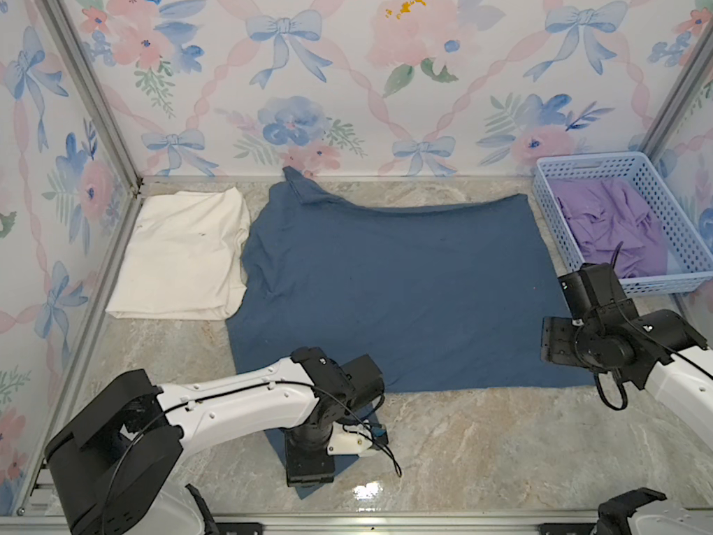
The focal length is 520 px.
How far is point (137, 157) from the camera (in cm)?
122.9
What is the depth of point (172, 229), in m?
1.116
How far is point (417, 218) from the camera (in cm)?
115.7
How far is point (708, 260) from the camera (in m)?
1.005
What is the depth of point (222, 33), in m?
0.988
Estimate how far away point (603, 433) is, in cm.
87.2
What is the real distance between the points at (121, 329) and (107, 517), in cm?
61.6
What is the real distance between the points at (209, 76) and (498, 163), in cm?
67.9
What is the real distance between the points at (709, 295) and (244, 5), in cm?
103.6
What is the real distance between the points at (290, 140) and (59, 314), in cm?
58.3
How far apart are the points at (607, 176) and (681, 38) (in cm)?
32.2
